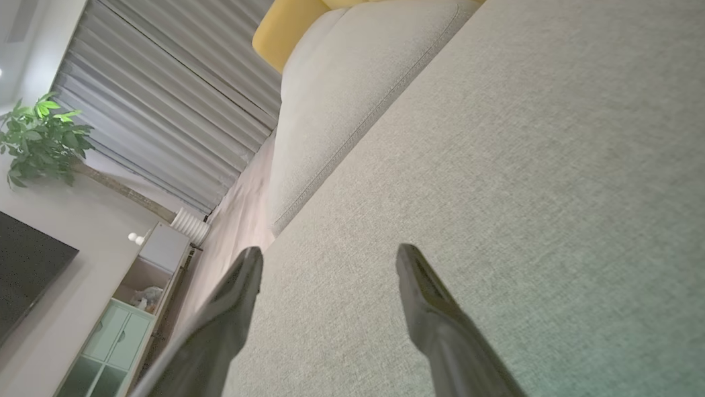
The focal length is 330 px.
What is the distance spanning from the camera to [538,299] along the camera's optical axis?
147 mm

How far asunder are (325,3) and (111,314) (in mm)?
2595

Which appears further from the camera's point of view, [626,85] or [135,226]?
[135,226]

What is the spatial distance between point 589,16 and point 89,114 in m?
4.374

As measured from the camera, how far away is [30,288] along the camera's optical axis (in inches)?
77.72

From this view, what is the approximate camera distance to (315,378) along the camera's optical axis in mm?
214

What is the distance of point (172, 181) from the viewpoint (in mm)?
3809

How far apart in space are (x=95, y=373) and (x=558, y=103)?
2540 mm

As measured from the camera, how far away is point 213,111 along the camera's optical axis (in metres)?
3.552

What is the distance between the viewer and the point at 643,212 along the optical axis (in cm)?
13.8

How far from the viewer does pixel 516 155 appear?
0.201 m

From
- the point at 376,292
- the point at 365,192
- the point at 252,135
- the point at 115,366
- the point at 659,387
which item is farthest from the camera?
the point at 252,135

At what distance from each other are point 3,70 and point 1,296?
232.4cm

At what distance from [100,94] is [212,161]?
1286mm

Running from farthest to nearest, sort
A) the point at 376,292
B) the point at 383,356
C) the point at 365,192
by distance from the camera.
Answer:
the point at 365,192 → the point at 376,292 → the point at 383,356

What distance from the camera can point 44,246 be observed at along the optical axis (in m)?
2.246

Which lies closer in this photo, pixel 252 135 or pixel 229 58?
pixel 229 58

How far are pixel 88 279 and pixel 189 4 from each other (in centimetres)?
261.7

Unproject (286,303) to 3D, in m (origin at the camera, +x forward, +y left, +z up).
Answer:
(0.301, 0.062, -0.099)

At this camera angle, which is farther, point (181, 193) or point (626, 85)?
point (181, 193)

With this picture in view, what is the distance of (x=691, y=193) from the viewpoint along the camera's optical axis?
13.0 centimetres

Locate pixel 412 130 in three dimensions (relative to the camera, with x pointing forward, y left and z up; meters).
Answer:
(0.316, -0.054, 0.061)

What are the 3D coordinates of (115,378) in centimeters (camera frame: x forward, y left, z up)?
(182.4, 147.5, -111.5)
